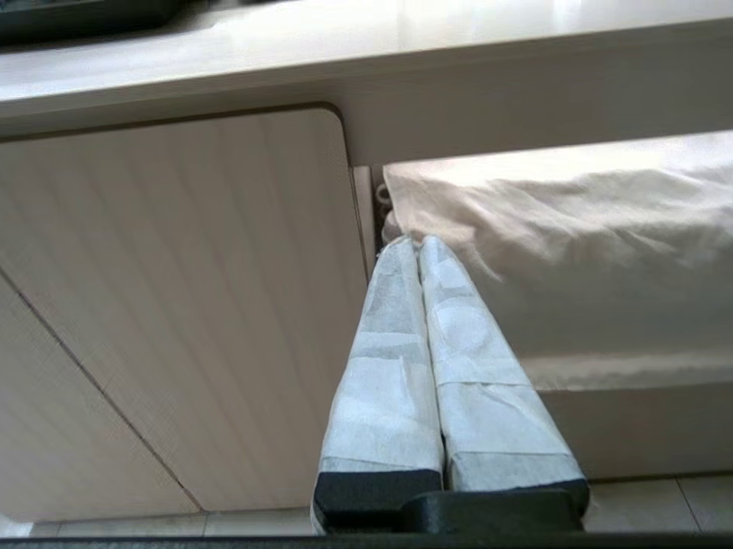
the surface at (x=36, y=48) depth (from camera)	54.6 cm.
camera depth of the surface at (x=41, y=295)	60.1 cm.
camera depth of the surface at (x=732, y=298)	71.1 cm.
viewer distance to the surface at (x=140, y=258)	55.3 cm.
